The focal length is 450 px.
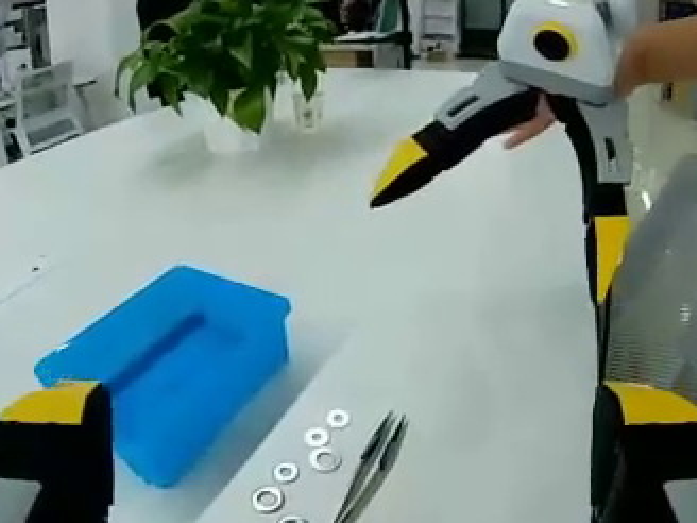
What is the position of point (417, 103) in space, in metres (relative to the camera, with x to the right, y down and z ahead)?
(0.190, -0.427, 1.156)

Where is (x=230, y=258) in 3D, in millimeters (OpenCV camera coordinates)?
(-130, -2, 487)

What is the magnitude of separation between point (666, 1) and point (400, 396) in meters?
6.239

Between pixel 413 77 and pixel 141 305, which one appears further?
pixel 413 77

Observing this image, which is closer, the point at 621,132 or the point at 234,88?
the point at 621,132

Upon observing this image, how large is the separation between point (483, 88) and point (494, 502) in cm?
26.4

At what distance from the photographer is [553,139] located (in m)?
0.833

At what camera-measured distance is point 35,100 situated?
2.164m

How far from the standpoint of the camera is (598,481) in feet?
0.260

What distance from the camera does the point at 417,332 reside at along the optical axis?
1.223 ft

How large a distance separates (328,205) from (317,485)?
41.1cm

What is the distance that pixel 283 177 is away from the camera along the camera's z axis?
2.274ft

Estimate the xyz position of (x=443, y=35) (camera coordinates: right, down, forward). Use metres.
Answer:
(1.214, -2.826, 5.058)

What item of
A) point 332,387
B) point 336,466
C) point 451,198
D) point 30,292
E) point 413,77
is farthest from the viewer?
point 413,77

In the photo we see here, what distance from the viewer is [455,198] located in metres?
0.600

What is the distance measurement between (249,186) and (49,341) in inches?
15.64

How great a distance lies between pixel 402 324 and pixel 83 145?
958 millimetres

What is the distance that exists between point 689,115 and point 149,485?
581.7 centimetres

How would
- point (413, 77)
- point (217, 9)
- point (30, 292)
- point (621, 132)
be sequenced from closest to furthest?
point (621, 132) → point (30, 292) → point (217, 9) → point (413, 77)

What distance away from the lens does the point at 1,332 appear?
1.152ft

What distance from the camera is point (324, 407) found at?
1.008 feet

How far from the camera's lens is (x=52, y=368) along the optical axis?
264 mm

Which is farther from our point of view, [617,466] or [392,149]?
[392,149]
